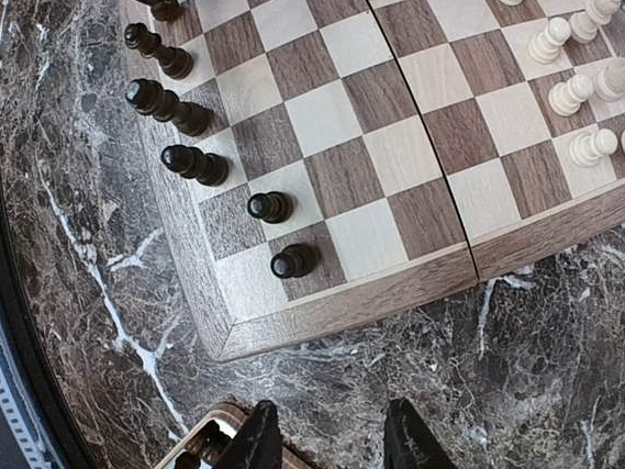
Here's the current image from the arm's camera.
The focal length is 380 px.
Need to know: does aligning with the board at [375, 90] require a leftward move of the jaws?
No
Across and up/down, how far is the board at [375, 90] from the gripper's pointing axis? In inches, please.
Right: 0.8 in; up: 2.8 in
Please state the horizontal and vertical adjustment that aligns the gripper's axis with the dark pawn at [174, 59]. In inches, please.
Left: 3.3 in; up: 3.6 in
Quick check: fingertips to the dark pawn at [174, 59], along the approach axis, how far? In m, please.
0.130 m
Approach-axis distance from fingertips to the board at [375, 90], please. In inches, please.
4.6 in
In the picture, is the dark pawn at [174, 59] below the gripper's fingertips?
No
